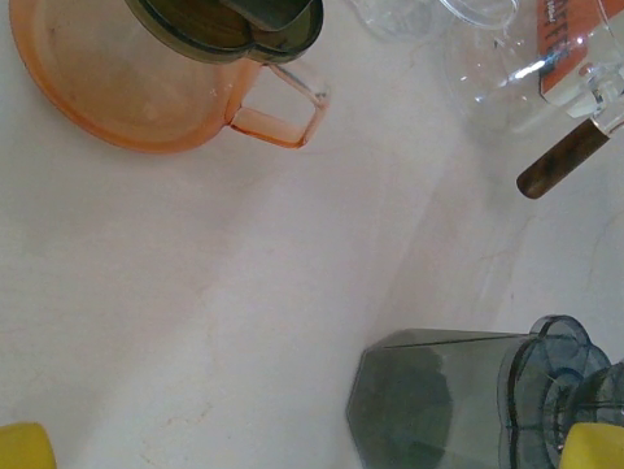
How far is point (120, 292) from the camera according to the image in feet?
0.704

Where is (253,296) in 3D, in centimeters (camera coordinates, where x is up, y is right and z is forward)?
(-3.1, -2.9, 25.4)

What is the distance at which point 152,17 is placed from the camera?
0.146 meters

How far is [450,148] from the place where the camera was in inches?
14.93

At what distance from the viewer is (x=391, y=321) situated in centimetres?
30.9

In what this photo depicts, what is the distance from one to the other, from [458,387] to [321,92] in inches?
7.18

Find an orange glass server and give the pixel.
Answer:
[144, 78]

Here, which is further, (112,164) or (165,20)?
(112,164)

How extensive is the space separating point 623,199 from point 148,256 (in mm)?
525

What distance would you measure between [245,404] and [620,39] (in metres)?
0.338

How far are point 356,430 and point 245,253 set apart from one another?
11.2cm

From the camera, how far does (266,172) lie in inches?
10.79

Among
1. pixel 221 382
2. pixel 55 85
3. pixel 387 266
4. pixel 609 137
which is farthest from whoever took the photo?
pixel 609 137

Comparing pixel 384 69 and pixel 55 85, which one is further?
pixel 384 69

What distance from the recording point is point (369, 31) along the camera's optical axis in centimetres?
34.8

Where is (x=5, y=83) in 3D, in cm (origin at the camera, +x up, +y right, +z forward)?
(6.1, -12.3, 20.4)

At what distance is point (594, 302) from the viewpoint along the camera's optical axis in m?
0.471

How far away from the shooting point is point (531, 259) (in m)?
0.418
